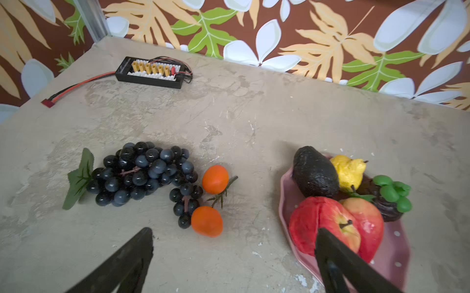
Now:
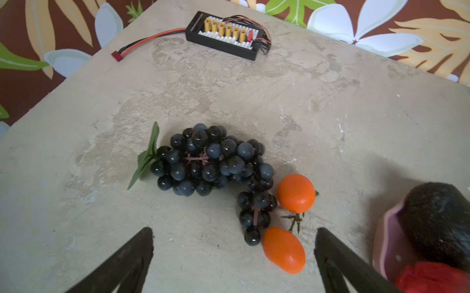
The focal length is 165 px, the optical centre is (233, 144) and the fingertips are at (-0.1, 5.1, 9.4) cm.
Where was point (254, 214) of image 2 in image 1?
[185, 204]
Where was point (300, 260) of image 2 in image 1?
[220, 225]
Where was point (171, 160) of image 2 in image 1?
[105, 176]
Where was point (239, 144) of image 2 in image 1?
[161, 150]
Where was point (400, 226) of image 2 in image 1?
[295, 184]
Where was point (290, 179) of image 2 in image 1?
[209, 169]
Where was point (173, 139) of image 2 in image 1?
[106, 160]
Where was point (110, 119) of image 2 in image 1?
[43, 159]
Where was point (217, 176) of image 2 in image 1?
[147, 180]
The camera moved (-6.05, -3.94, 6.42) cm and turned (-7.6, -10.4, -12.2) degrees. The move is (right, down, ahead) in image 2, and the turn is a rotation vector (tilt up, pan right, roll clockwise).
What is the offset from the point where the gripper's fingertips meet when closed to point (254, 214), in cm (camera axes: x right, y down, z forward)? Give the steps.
Same point in image 1: (185, 204)
Lens distortion: small
Corrected for the turn = (185, 204) rotated by (7.6, 10.4, 12.2) degrees = (209, 171)
Disparity in x = 209 - 254 = -45 px
Pixels from centre = 209 - 233 = -24 px
Depth = (focal length * move right - pixels from centre * move ahead) / disparity = (165 * (-6.05) - (-24) * 6.42) / (-45) = (-998.25 - (-154.08)) / (-45) = -844.17 / (-45) = 18.8 cm
Right of the camera: about 2.4 cm
Down from the camera: about 7.5 cm
From the fingertips = (right, down, depth) - fingertips = (2.4, 7.5, 18.8) - (-0.1, 5.1, 9.4) = (2.5, 2.4, 9.4) cm
Between the fingers? no
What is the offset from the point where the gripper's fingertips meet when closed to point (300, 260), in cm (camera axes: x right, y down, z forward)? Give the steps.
Same point in image 1: (220, 225)
Lens distortion: small
Corrected for the turn = (220, 225) rotated by (7.6, 10.4, 12.2) degrees = (236, 198)
Disparity in x = 236 - 300 = -64 px
Pixels from centre = 236 - 233 = 3 px
Depth = (focal length * move right - pixels from centre * move ahead) / disparity = (165 * (-6.05) - 3 * 6.42) / (-64) = (-998.25 - 19.26) / (-64) = -1017.51 / (-64) = 15.9 cm
Right of the camera: about 6.4 cm
Down from the camera: about 10.5 cm
From the fingertips = (right, down, depth) - fingertips = (6.4, 10.5, 15.9) - (-0.1, 5.1, 9.4) = (6.5, 5.4, 6.5) cm
Between the fingers? no
